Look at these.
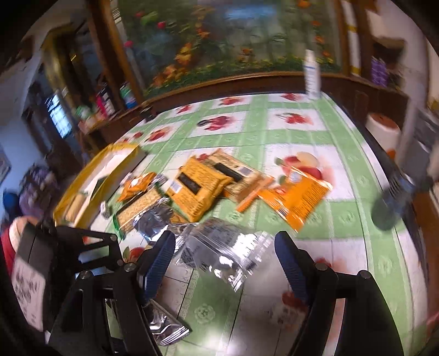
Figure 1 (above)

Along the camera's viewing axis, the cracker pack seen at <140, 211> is 0.239 m out.
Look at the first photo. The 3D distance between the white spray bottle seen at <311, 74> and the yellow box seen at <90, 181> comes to 0.762 m.
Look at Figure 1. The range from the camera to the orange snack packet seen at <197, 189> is 0.227 m.
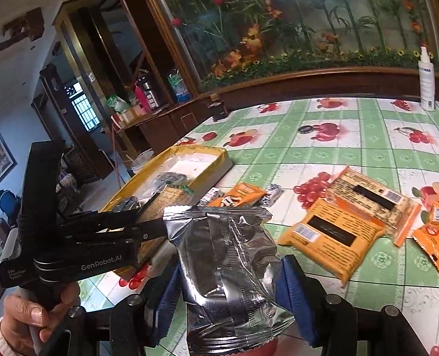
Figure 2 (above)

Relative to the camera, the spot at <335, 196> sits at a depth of 0.232 m.
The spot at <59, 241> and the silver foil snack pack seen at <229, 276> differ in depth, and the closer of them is the silver foil snack pack seen at <229, 276>.
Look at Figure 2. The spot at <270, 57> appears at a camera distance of 1.198 m.
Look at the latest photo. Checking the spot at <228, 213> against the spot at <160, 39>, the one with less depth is the spot at <228, 213>.
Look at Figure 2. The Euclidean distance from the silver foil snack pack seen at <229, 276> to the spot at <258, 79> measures 1.374 m.
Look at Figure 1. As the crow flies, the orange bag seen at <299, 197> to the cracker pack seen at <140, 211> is 0.228 m.
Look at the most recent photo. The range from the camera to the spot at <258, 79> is 1.258 m.
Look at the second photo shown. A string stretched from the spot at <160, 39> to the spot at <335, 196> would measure 1.853 m.
